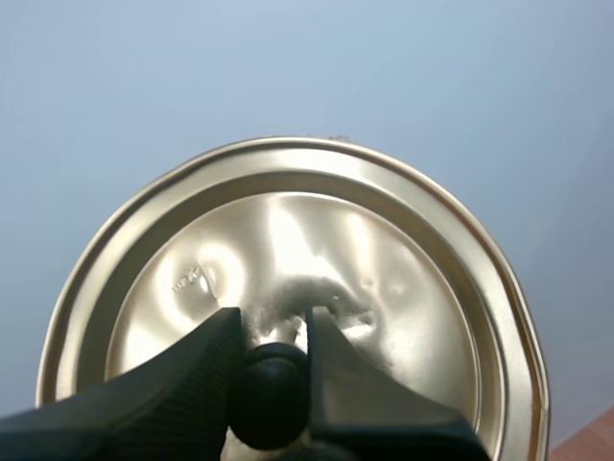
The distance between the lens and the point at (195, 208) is 0.136 m.
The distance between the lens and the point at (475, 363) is 0.128 m.
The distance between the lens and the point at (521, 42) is 0.342 m.
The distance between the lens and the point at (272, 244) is 0.135 m.
